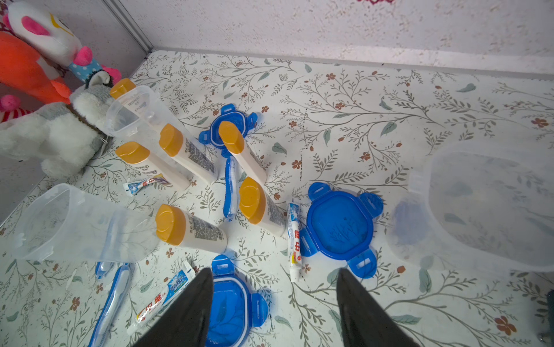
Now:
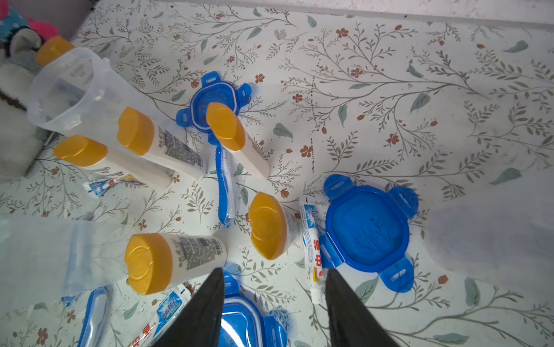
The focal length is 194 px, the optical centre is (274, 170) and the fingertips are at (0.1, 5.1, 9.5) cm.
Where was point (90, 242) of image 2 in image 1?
[122, 229]
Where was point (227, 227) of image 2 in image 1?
[229, 221]
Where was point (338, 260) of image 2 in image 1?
[314, 249]
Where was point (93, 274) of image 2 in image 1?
[121, 255]
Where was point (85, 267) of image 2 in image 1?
[116, 248]
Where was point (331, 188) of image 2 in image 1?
[313, 192]
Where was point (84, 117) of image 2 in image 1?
[139, 129]
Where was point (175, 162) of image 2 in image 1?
[195, 166]
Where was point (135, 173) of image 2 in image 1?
[165, 173]
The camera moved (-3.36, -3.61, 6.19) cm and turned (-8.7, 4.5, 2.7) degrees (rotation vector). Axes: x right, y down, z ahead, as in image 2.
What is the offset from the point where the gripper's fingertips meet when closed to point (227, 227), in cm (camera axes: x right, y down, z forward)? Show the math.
In image 1: (229, 221)
Lens distortion: small
Without the rotation = (229, 221) rotated by (8.7, -4.5, -2.7) degrees = (216, 194)
Parallax in y = 194 - 227 = -33 px
Pixels from centre = 194 - 170 = 24 px
Depth = (focal length * move down - pixels from centre * move ahead) / parallax = (194 * (-3.61) - 24 * 6.19) / (-33) = (-700.34 - 148.56) / (-33) = -848.9 / (-33) = 25.7 cm
Right of the camera ≈ -6.3 cm
Down from the camera ≈ 7.1 cm
From the fingertips = (right, down, depth) - fingertips = (-6.3, 7.1, 25.7) - (0.1, 5.1, 9.5) = (-6.4, 2.0, 16.2) cm
If I closed now, would that point be between the fingertips? no
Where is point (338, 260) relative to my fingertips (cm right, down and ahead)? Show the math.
In image 1: (314, 249)
Lens distortion: small
Without the rotation = (314, 249) rotated by (8.7, -4.5, -2.7) degrees = (300, 214)
Parallax in y = 214 - 260 = -46 px
Pixels from centre = 214 - 170 = 44 px
Depth = (focal length * move down - pixels from centre * move ahead) / parallax = (194 * (-3.61) - 44 * 6.19) / (-46) = (-700.34 - 272.36) / (-46) = -972.7 / (-46) = 21.1 cm
Right of the camera ≈ 6.9 cm
Down from the camera ≈ 9.1 cm
From the fingertips = (right, down, depth) - fingertips = (6.9, 9.1, 21.1) - (0.1, 5.1, 9.5) = (6.8, 4.0, 11.6) cm
If I closed now, would that point be between the fingertips? no
